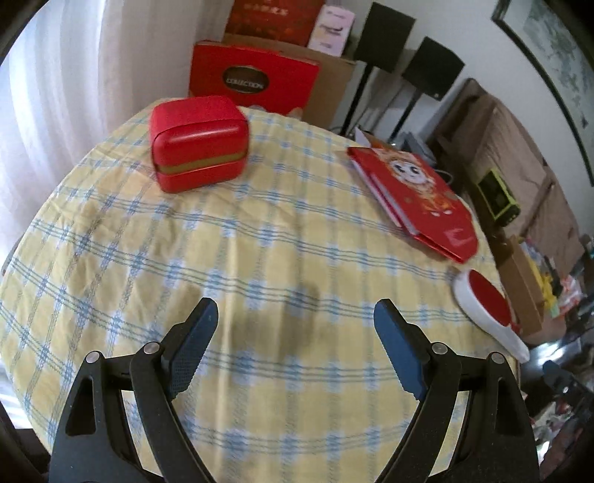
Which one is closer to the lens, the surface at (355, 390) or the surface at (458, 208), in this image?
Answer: surface at (355, 390)
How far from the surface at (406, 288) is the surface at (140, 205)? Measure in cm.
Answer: 23.9
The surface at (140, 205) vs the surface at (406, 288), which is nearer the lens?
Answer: surface at (140, 205)
